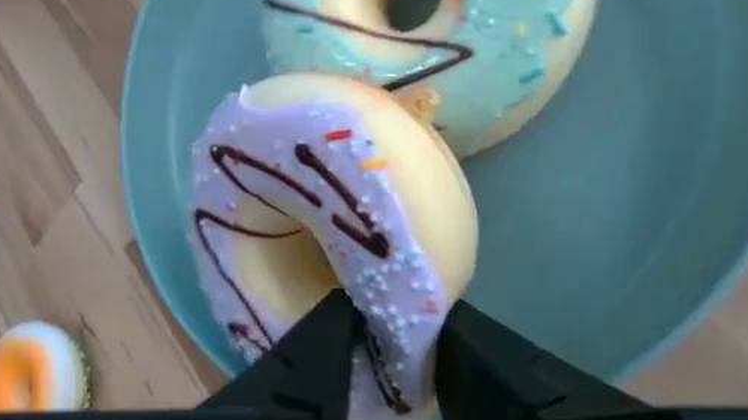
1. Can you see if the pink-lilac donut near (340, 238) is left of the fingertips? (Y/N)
Y
